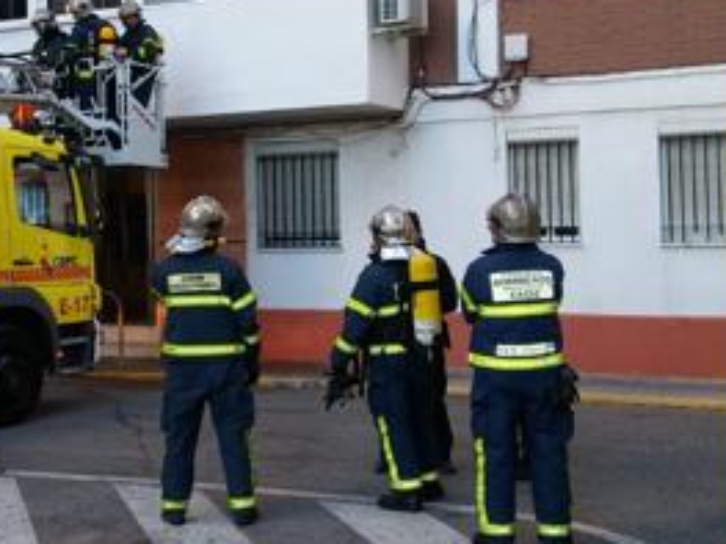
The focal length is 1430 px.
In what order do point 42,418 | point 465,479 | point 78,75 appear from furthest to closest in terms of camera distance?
point 78,75 > point 42,418 > point 465,479

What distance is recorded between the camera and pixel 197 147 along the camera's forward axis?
18700mm

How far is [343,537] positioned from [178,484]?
1002 millimetres

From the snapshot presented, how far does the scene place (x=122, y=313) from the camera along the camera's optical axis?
19.0 m

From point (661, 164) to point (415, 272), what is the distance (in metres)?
8.16

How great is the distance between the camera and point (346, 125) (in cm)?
1789

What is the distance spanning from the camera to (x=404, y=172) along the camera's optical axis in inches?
697

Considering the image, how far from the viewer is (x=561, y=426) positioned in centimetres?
752

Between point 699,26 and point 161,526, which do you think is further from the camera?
point 699,26

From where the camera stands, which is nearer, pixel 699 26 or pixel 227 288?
pixel 227 288

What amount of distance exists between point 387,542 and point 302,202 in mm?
10727

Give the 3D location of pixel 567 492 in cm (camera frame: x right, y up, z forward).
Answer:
(105, -114, 768)

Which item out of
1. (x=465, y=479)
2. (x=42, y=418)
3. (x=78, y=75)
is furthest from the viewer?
(x=78, y=75)

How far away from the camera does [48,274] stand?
13.1 m

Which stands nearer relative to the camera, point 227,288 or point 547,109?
point 227,288

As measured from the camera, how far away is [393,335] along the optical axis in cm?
862

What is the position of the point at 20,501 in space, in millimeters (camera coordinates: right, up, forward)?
(-2187, -1470, 9042)

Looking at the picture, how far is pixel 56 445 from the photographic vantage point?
11617 millimetres

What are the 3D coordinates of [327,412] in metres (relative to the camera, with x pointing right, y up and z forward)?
(-0.35, -1.34, 13.75)

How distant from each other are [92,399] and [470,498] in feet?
21.6

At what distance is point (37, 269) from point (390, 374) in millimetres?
5464

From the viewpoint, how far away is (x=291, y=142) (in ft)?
59.9

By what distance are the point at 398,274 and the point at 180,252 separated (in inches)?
52.0
